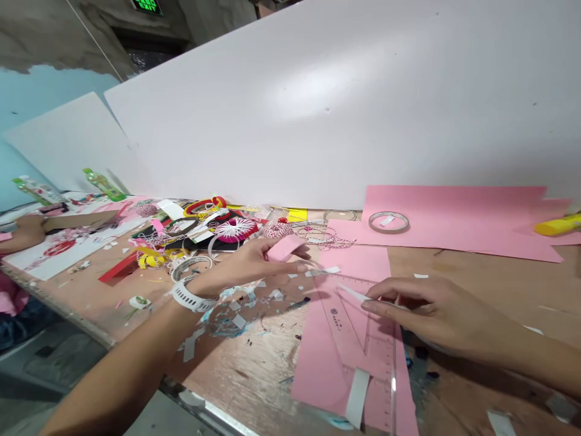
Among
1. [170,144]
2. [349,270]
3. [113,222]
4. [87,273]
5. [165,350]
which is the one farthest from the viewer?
[170,144]

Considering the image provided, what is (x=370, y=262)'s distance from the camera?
0.372m

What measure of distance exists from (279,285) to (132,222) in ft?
2.223

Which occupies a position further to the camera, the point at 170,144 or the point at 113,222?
the point at 170,144

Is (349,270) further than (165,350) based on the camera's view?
Yes

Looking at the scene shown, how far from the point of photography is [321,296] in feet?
1.054

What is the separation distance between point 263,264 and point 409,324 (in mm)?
182

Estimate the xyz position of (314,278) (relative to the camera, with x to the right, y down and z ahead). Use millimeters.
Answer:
(45, 148, 353)

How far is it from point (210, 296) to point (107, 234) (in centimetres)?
65.3

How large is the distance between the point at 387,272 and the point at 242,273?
0.258 m

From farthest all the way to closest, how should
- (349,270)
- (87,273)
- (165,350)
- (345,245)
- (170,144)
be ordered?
(170,144) > (87,273) > (345,245) > (349,270) > (165,350)

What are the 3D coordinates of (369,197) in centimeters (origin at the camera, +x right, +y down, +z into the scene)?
(19.4, -6.7, 47.7)

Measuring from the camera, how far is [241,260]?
262 mm

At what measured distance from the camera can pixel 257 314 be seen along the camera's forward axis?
30.9cm

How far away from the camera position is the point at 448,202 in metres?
0.429

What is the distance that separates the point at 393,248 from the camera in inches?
15.47

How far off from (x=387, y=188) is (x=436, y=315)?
35.6 cm

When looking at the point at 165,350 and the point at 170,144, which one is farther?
the point at 170,144

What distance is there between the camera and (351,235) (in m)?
0.439

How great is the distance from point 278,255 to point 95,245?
67.9cm

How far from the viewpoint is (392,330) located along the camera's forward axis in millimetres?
264

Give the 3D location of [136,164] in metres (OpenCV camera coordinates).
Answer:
(-0.855, -0.391, 1.005)

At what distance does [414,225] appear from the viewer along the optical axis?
43.4 cm
